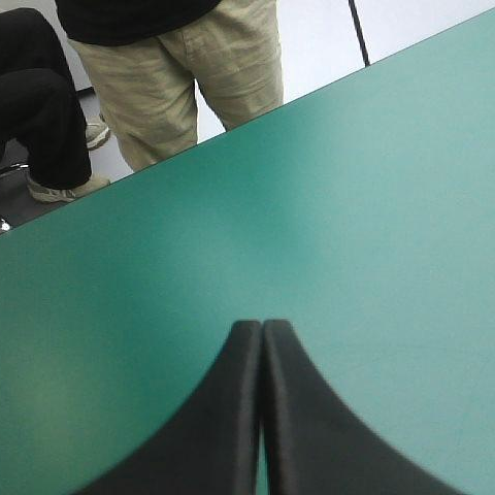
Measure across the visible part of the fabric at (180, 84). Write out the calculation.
Physical size ≈ 35.7 cm
Edges: (101, 106), (279, 58)
Size in the image = √((279 − 101)² + (106 − 58)²) = 184 px
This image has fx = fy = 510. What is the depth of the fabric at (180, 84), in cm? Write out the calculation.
Depth = focal length × physical size ÷ size in the image = 510 × 35.7 ÷ 184 = 99.0 cm
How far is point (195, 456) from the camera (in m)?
0.066
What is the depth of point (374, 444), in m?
0.070
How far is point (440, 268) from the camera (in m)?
0.536
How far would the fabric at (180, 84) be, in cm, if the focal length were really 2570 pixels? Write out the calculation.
Depth = focal length × physical size ÷ size in the image = 2570 × 35.7 ÷ 184 = 498.6 cm
